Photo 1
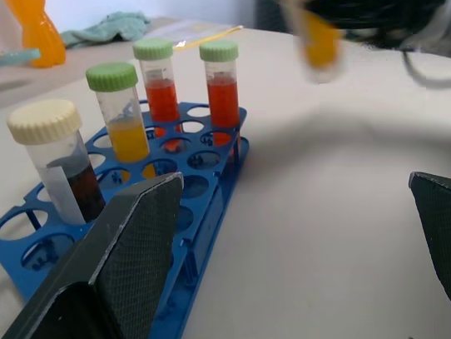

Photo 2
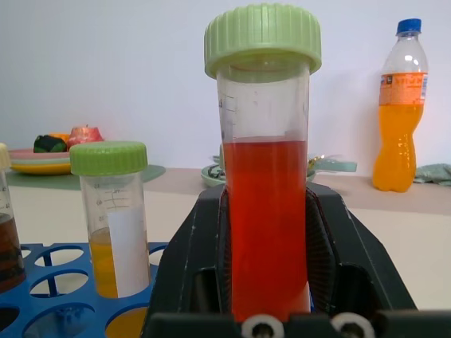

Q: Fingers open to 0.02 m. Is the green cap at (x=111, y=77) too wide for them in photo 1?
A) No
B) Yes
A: B
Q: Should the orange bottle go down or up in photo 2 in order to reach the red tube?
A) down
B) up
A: A
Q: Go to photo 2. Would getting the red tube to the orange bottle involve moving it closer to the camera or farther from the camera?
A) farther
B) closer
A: A
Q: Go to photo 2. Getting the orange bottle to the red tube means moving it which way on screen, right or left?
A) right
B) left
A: B
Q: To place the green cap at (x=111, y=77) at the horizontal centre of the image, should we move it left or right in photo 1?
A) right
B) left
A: A
